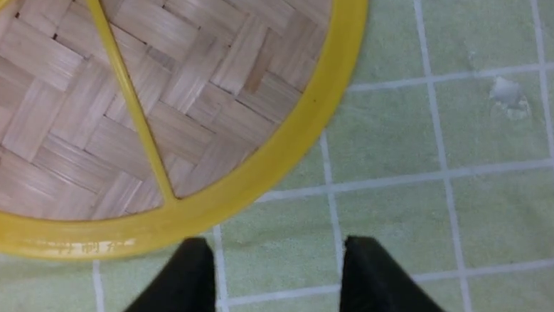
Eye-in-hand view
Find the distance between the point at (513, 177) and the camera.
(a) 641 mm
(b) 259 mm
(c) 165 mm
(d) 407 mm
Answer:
b
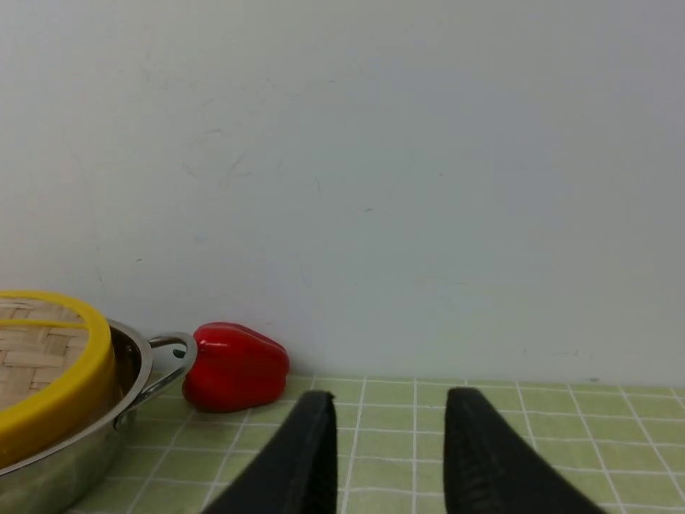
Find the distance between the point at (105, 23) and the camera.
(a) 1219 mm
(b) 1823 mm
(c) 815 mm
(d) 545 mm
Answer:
d
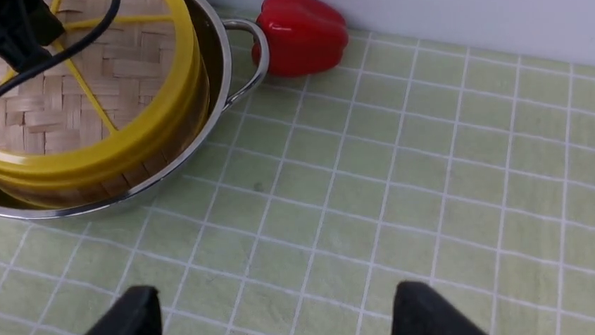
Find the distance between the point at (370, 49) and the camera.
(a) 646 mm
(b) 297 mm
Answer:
a
